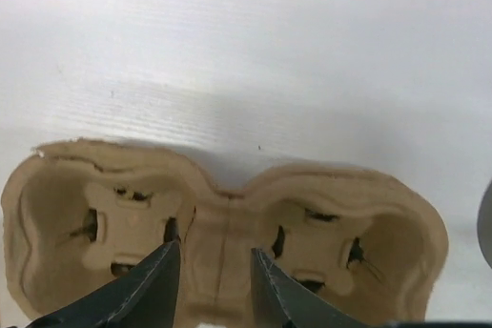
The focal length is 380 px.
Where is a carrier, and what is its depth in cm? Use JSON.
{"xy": [218, 216], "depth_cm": 16.5}
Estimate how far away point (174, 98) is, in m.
0.236
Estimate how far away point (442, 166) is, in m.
0.243
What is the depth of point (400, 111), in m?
0.236
